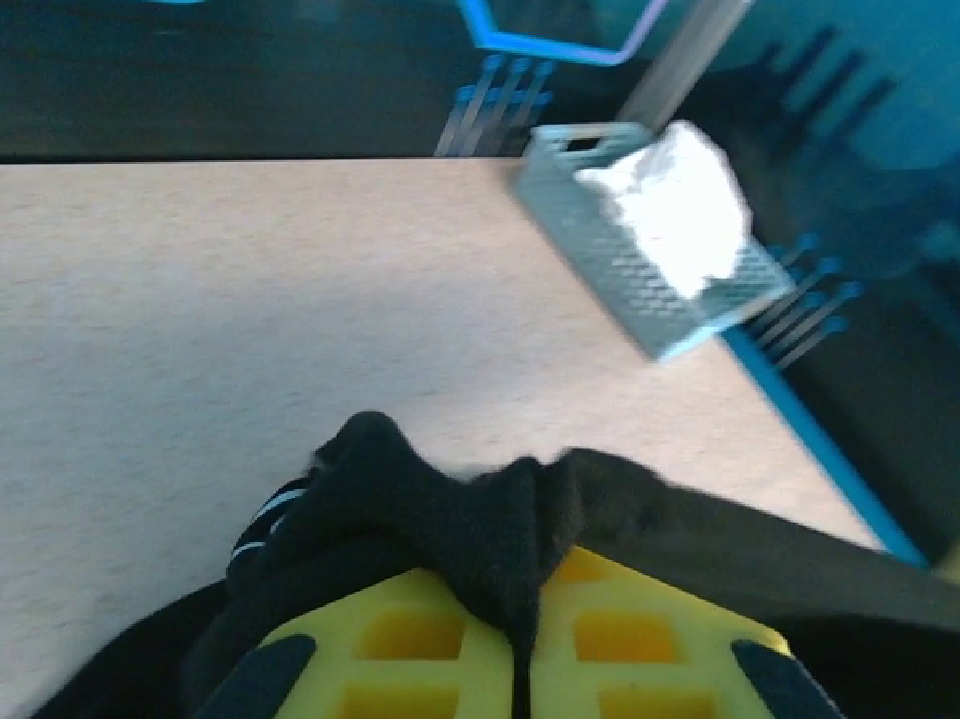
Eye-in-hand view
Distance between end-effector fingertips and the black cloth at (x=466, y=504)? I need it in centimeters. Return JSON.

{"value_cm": 2.0}

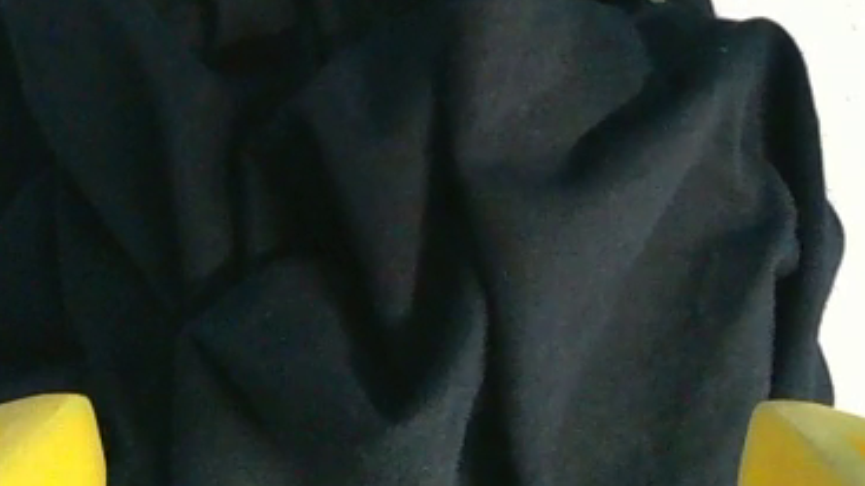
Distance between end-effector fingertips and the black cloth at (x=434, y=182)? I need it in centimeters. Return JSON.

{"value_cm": 9.5}

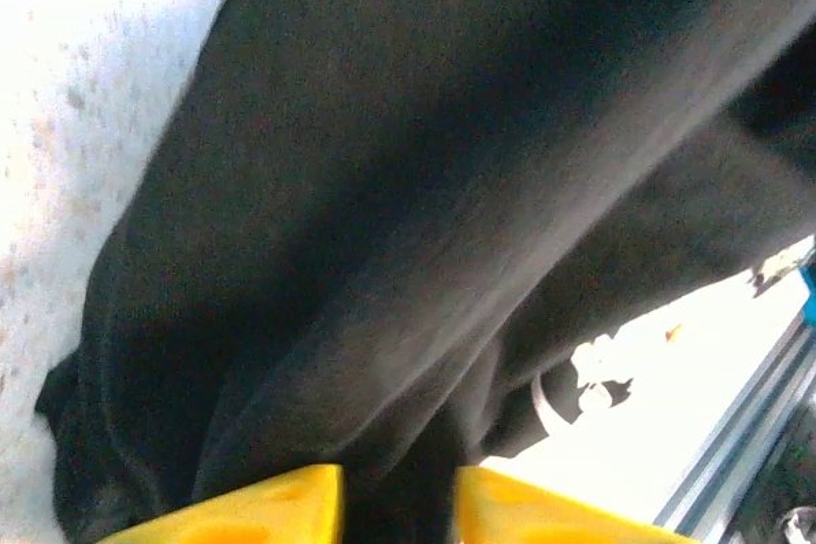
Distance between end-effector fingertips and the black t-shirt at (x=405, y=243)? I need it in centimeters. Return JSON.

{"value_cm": 4.5}

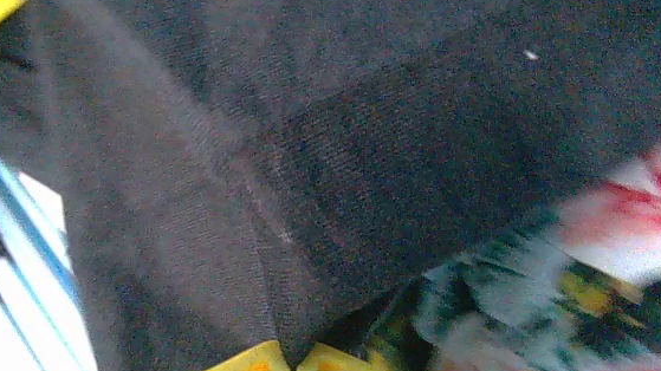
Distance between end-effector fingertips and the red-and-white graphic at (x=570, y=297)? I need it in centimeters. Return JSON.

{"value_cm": 5.7}

